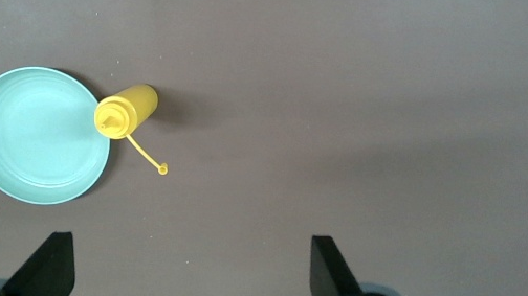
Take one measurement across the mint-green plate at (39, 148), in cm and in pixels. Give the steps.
Physical size ≈ 19.8 cm
Opposite edges: (16, 69), (58, 202)
Size in pixels = sqrt((58 - 16)^2 + (202 - 69)^2) = 139 px
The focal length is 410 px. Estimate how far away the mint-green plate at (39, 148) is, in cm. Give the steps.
Depth = focal length * physical size / size in pixels = 410 * 19.8 / 139 = 58.4 cm
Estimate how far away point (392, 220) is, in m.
0.599
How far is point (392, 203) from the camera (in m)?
0.595
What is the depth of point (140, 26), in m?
0.561
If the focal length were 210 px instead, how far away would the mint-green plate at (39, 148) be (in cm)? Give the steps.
Depth = focal length * physical size / size in pixels = 210 * 19.8 / 139 = 29.9 cm
